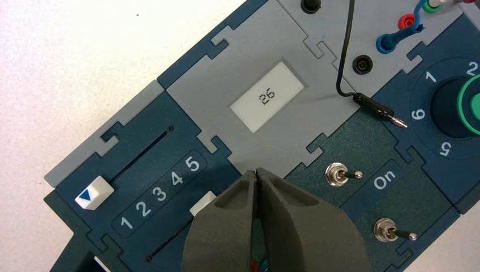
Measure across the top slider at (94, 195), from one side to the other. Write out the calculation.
True size ~ 1.4 cm
Edges: (86, 187), (102, 202)
Size in pixels = sqrt((102 - 86)**2 + (202 - 187)**2) = 22 px
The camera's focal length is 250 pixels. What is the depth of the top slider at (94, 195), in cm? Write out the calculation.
Depth = focal length * true size / size in pixels = 250 * 1.4 / 22 = 15.9 cm
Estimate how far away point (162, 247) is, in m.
0.166
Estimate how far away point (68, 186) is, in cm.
16.2
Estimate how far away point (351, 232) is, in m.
0.072
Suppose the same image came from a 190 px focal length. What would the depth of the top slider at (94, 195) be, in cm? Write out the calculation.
Depth = focal length * true size / size in pixels = 190 * 1.4 / 22 = 12.1 cm
